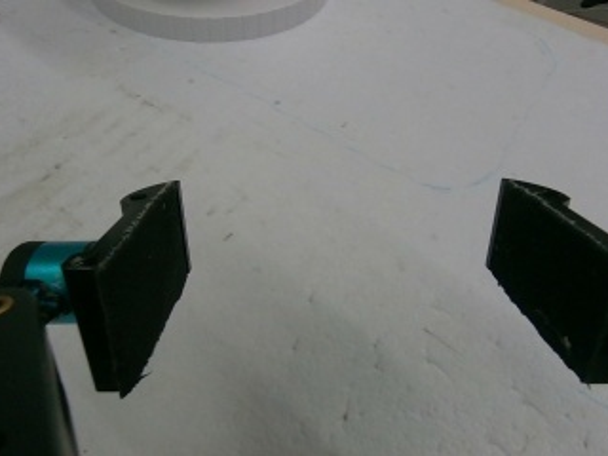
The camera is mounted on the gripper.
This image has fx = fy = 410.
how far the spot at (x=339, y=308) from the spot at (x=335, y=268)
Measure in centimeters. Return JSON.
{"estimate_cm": 1.7}
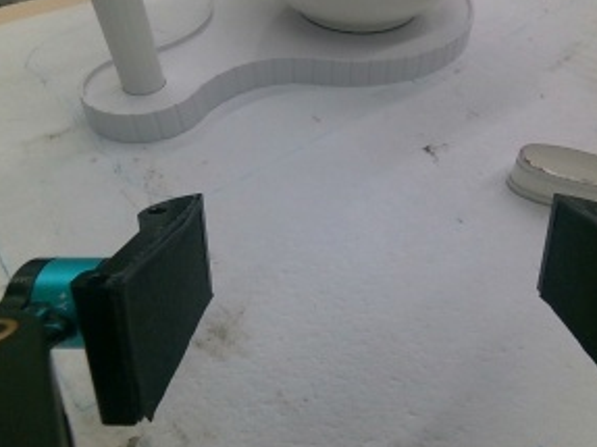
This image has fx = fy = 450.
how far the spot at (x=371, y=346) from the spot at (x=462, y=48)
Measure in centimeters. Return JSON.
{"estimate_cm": 20.4}
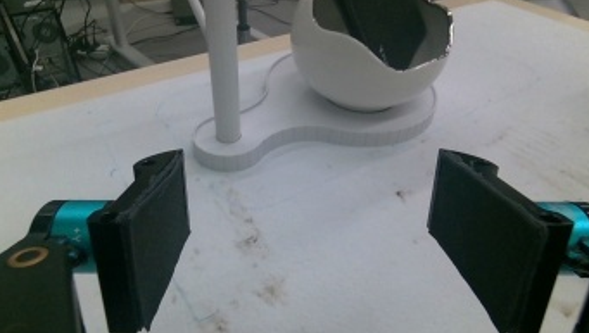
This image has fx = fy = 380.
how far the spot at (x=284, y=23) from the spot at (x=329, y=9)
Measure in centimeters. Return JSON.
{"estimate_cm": 191.1}
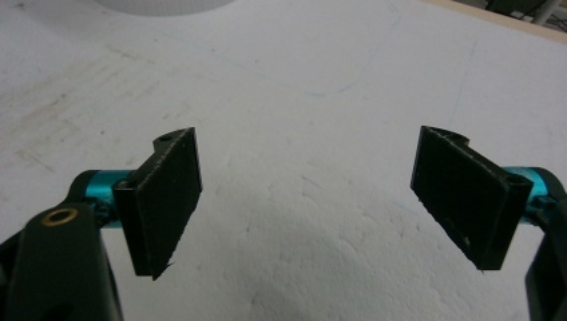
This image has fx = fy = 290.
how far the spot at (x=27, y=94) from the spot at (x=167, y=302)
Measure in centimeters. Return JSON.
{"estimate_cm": 17.6}
